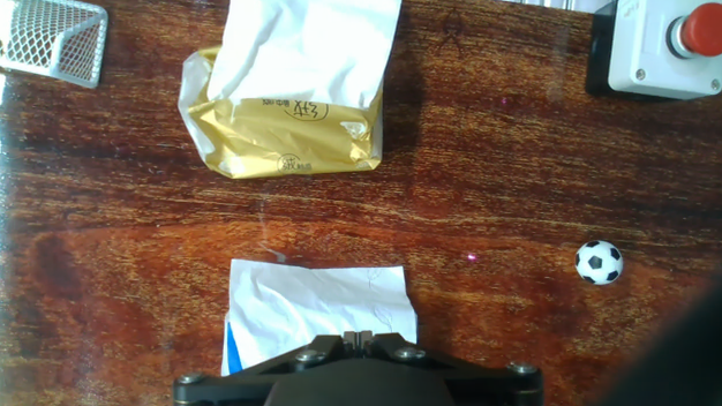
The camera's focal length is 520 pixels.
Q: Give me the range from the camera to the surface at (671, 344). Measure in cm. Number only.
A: 45.7
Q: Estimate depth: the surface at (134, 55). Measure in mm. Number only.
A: 401
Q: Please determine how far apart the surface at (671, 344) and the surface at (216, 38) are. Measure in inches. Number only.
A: 18.2
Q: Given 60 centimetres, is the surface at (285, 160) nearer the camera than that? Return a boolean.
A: true
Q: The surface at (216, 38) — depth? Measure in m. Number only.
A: 0.405
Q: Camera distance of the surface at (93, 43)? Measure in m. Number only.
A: 0.382
